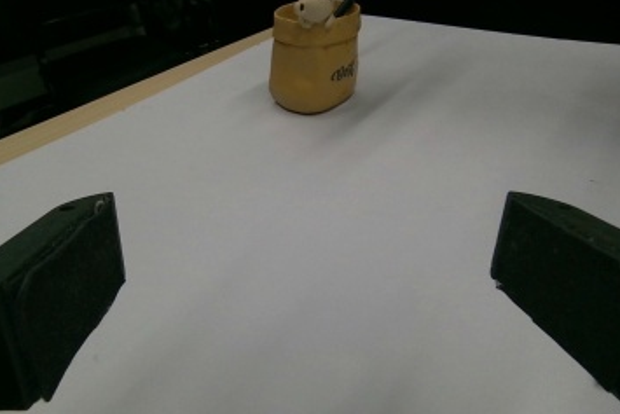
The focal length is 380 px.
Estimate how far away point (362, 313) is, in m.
0.185
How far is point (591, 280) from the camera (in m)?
0.070
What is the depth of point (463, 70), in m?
0.395
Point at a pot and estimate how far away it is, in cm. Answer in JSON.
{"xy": [315, 62], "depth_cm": 31.1}
